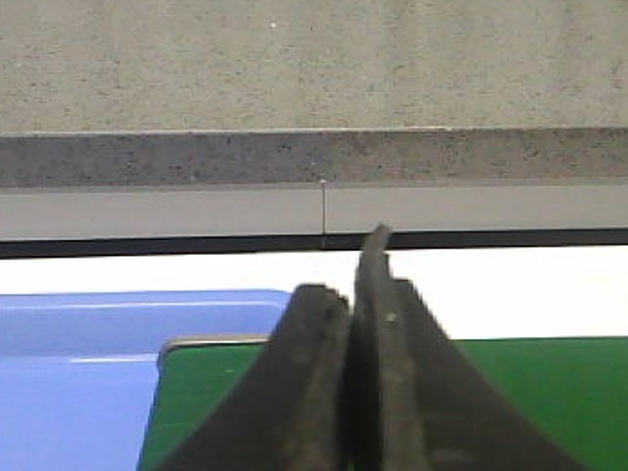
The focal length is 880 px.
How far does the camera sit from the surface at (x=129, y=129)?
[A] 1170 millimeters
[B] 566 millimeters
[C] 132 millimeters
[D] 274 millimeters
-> B
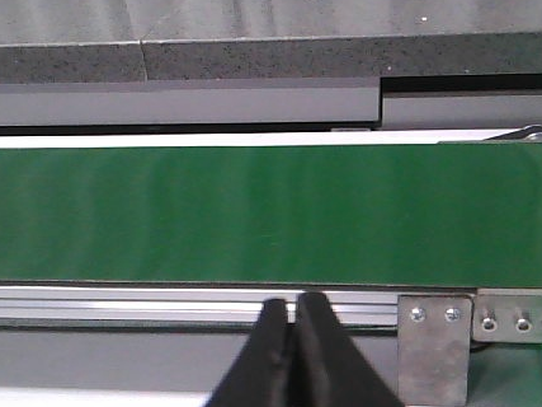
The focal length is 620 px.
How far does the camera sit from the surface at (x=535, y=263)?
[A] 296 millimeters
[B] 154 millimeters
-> A
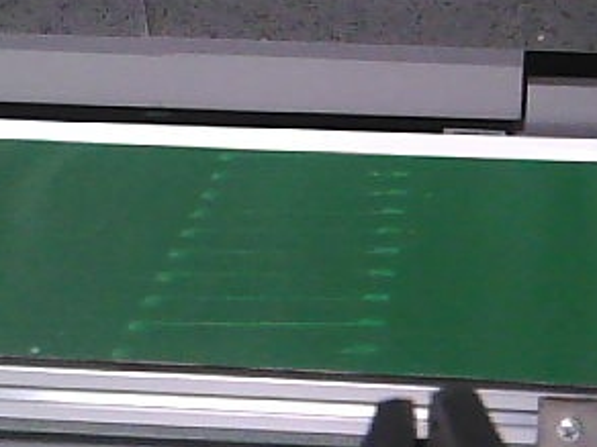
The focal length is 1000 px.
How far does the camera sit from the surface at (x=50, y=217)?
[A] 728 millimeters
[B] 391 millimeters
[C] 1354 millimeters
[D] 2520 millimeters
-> B
